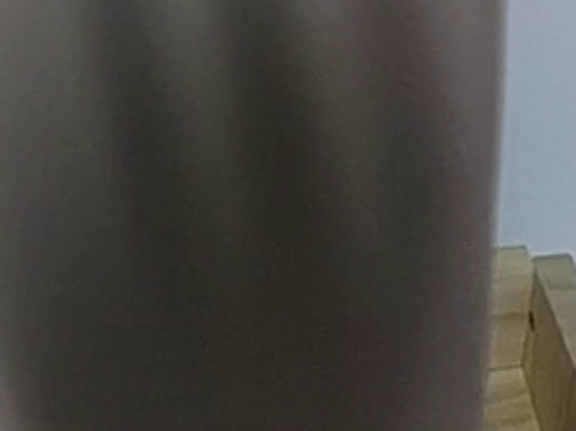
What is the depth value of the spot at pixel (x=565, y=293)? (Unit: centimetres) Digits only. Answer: 24.7
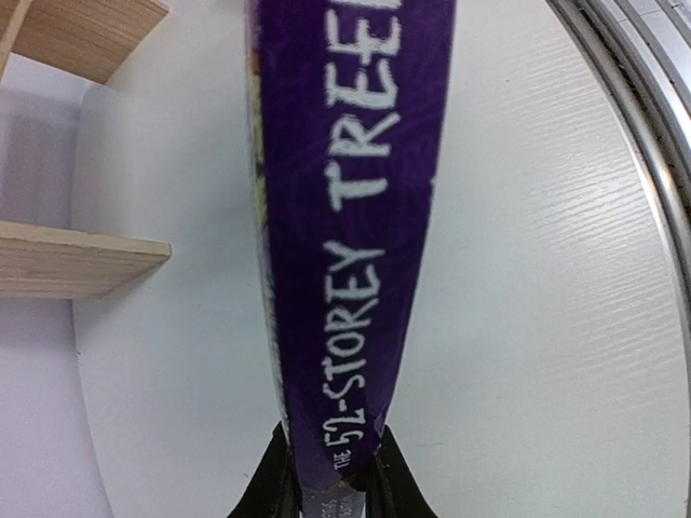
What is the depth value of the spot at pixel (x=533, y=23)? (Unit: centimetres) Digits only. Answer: 18.9
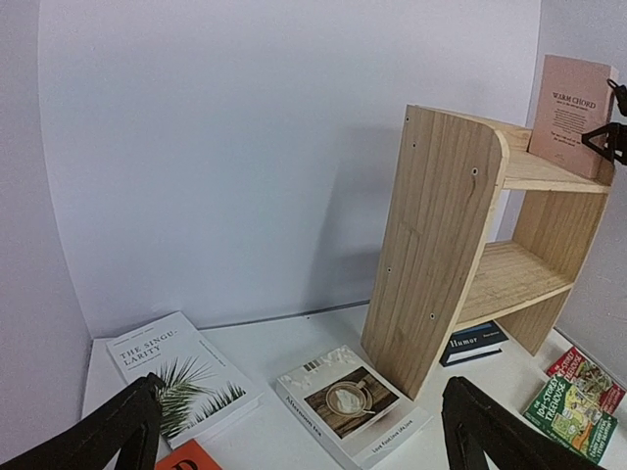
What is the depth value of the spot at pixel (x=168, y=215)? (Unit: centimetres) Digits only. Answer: 56.8
